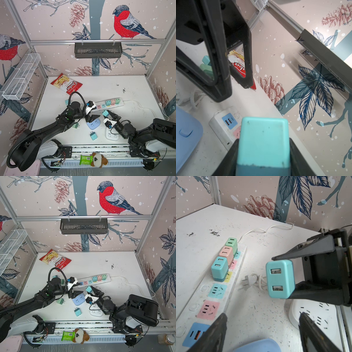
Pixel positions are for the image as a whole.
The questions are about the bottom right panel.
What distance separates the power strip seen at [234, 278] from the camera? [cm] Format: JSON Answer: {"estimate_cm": 27.8}
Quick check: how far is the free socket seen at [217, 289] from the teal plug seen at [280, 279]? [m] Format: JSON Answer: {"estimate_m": 0.191}
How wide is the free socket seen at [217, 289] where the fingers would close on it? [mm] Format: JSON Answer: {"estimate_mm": 35}
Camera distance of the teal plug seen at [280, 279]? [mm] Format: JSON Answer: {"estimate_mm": 115}
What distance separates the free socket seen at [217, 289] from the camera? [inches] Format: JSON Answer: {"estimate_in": 9.8}
